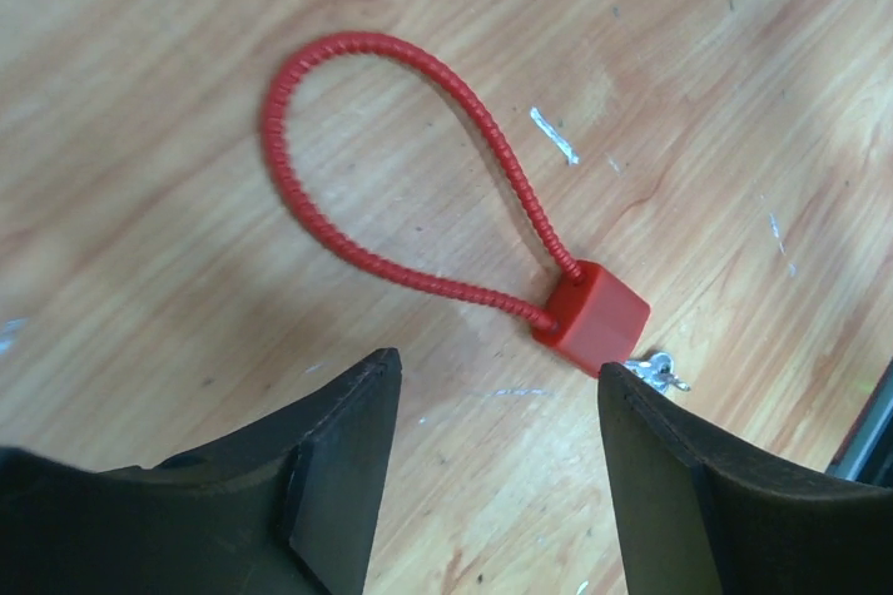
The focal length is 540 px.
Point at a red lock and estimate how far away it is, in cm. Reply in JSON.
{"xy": [599, 312], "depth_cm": 18.3}
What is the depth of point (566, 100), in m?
0.18
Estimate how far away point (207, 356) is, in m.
0.14
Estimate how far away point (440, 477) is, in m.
0.18
